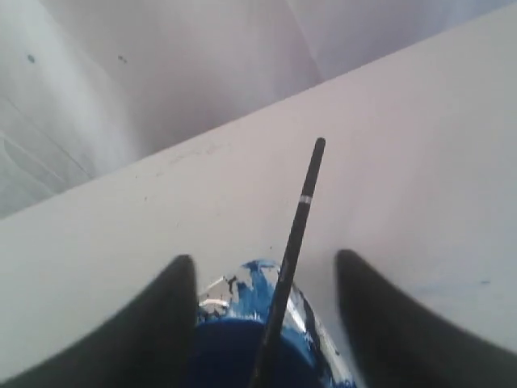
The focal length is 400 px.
pre-approach TCP alignment for the paint dish @ (234,306) (metres):
left 0.018, down 0.131
the paint dish @ (234,306) forward separation from the gripper tips along the tool axis (metres):
0.158
